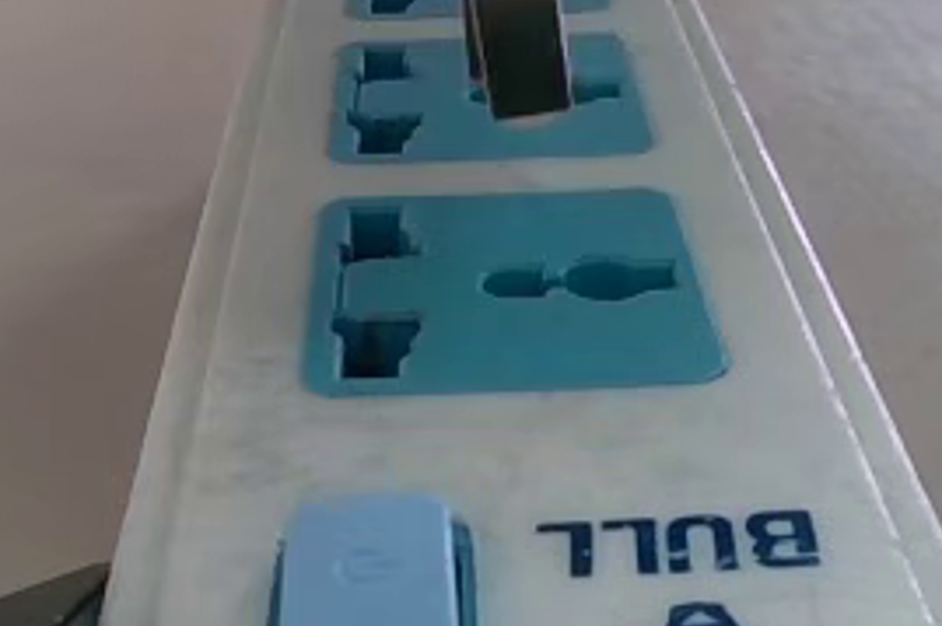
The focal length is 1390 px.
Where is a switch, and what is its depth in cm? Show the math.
Pixel: (365, 575)
Edge pixels: (278, 613), (460, 613)
Size in the image = 460 - 278 = 182 px
Real size: about 1.1 cm
Distance = focal length * real size / size in the image = 1390 * 1.1 / 182 = 8.4 cm
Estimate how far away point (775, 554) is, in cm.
8.9
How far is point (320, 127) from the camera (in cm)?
14.2
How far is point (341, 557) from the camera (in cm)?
8.5
